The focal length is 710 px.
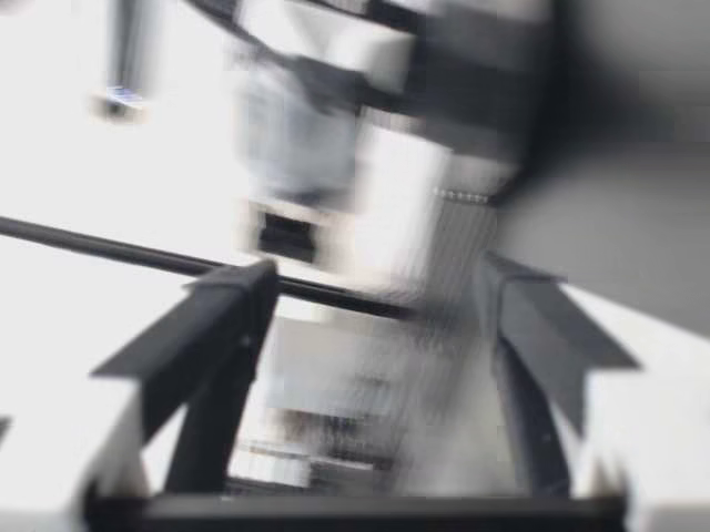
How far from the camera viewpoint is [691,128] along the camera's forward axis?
36.9cm

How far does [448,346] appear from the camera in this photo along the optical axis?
2.185ft

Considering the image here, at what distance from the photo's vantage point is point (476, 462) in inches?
21.82

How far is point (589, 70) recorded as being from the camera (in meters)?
0.498

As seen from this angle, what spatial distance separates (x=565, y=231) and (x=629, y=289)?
9.9cm

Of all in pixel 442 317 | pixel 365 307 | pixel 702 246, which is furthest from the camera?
pixel 365 307

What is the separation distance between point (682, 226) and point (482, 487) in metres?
0.259

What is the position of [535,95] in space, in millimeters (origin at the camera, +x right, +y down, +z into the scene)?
(151, -149, 583)

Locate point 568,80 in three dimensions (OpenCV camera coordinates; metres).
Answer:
(0.163, -0.148, 0.531)

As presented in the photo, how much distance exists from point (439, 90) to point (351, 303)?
385mm

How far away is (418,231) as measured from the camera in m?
0.860

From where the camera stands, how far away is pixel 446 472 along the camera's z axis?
1.974 ft

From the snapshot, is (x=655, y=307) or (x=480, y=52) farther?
(x=480, y=52)

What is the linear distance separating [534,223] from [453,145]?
5.00 inches

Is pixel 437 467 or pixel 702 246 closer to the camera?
pixel 702 246

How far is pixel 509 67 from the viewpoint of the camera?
1.888 feet

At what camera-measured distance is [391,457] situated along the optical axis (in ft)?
2.488

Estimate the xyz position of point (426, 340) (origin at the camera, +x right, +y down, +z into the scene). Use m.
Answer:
(0.077, 0.067, 0.733)

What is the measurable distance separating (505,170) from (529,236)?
103 millimetres

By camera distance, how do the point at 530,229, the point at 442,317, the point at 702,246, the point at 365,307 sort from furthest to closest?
the point at 365,307
the point at 442,317
the point at 530,229
the point at 702,246

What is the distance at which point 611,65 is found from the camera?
46.9 cm

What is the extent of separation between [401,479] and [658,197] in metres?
0.424

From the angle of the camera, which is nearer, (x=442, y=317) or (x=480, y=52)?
(x=480, y=52)
